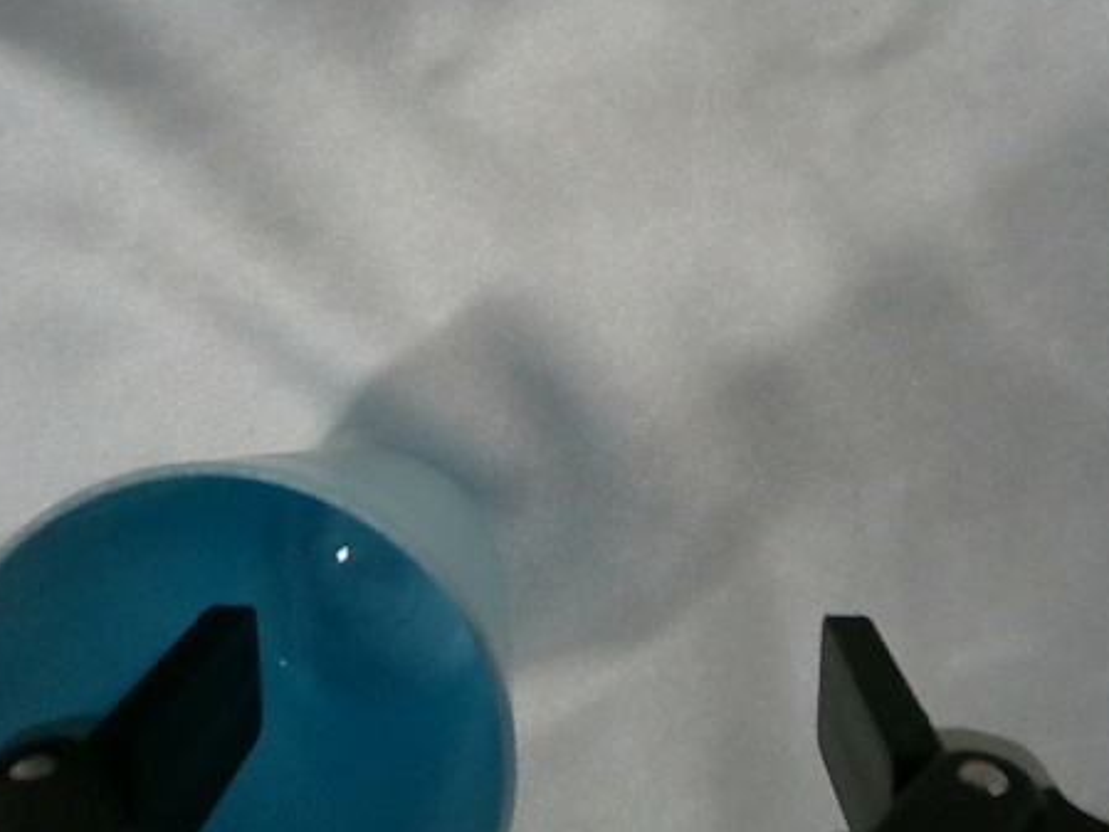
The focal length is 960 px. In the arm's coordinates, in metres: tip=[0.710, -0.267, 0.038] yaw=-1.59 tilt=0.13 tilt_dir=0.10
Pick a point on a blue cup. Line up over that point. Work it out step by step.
Blue cup: pixel (359, 556)
Spot straight below the gripper: (554, 601)
Error right in the image ≈ -0.041 m
Error up in the image ≈ 0.010 m
Image right, in the arm's axes = (cos(yaw), sin(yaw)) = (cos(-1.59), sin(-1.59)) = (-0.019, -1.000)
Image up, in the arm's axes = (-sin(yaw), cos(yaw)) = (1.000, -0.019)
Move = error right · image right + error up · image up = -0.041 · (-0.019, -1.000) + 0.010 · (1.000, -0.019) = (0.011, 0.041) m
New position = tip + move = (0.710, -0.267) + (0.011, 0.041) = (0.721, -0.226) m
Length of the move = √(0.011² + 0.041²) = 0.042 m
Lined up already (within 0.02 m)? 0.042 ≥ 0.02, so no
